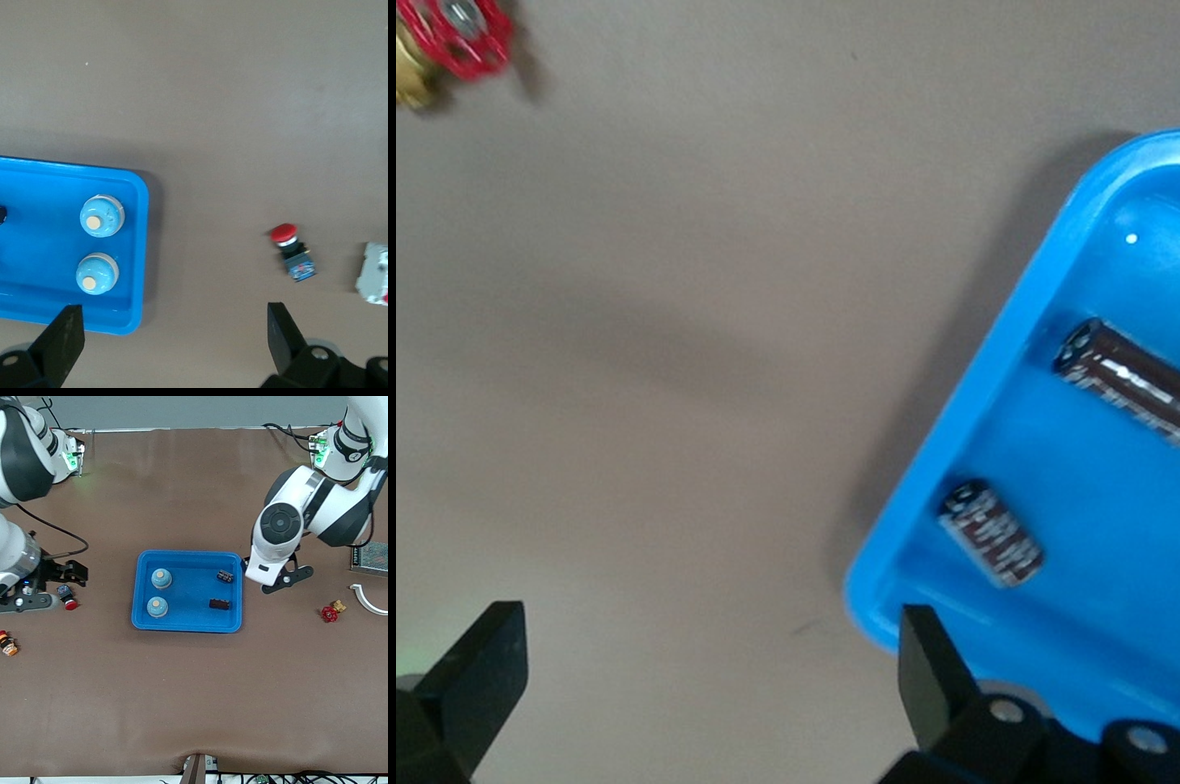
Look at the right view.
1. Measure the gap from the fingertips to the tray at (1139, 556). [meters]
0.245
